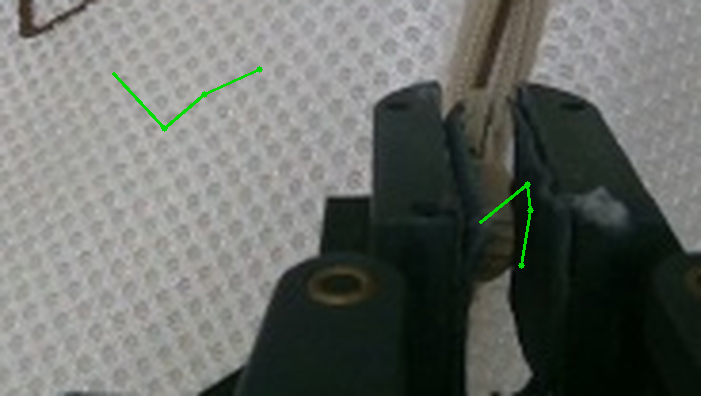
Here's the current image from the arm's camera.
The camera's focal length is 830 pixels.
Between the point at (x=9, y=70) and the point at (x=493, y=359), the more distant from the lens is the point at (x=9, y=70).
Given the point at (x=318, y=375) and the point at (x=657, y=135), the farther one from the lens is the point at (x=657, y=135).
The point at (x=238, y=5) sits 15.4 cm from the camera.
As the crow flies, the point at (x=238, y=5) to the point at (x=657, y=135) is 7.9 cm.
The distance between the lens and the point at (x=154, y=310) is 14.0 cm.
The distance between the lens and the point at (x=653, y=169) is 13.2 cm.
